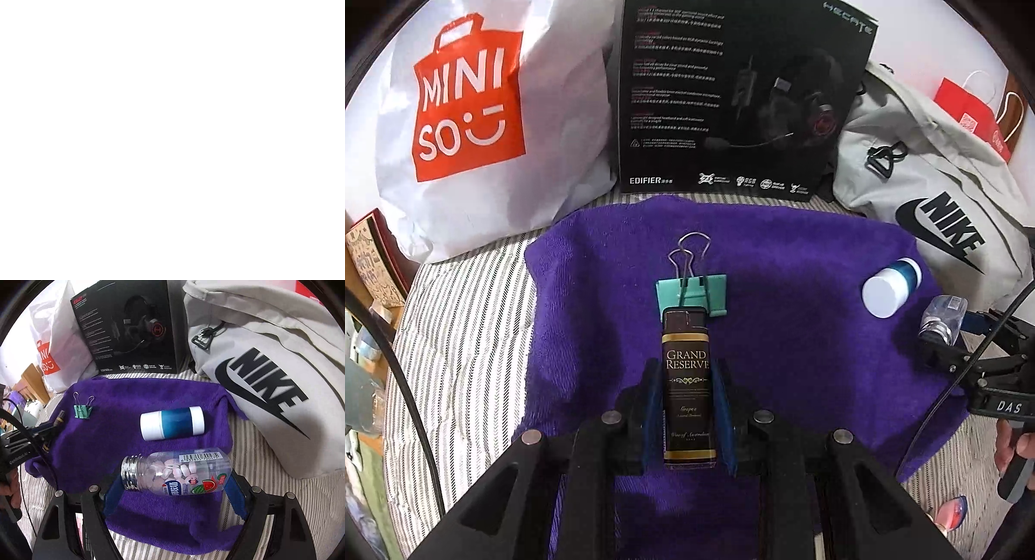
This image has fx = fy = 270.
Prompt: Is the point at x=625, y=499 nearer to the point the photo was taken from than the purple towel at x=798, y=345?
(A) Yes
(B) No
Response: A

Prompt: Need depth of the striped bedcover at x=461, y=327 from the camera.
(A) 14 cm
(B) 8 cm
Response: A

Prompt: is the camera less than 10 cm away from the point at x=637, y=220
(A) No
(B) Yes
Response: A

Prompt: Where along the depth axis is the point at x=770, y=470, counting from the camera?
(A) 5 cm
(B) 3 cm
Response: A

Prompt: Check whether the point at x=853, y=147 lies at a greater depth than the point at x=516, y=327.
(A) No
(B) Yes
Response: B

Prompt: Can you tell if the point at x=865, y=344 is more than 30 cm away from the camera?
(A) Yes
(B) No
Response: B

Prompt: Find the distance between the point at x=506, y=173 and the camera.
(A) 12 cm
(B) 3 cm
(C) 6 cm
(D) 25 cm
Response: A

